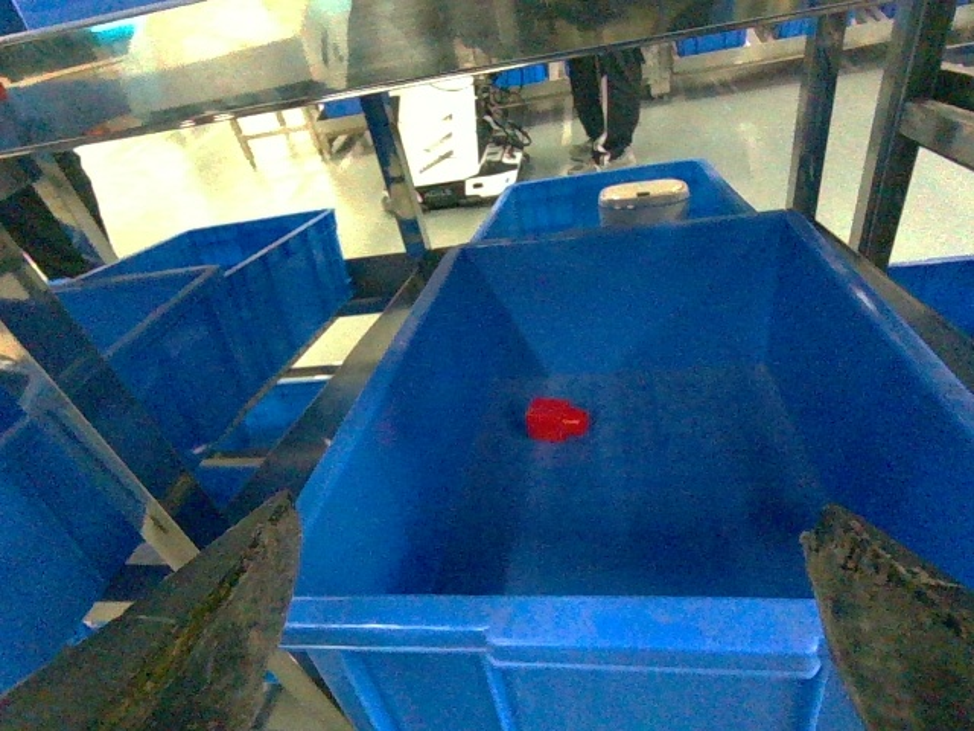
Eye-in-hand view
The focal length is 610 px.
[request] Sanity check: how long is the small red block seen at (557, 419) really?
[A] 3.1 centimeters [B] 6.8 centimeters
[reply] B
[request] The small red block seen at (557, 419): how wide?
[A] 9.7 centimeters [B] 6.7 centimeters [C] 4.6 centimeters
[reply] C
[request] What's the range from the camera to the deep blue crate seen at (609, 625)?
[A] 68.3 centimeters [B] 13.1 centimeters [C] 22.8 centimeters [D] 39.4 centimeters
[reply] C
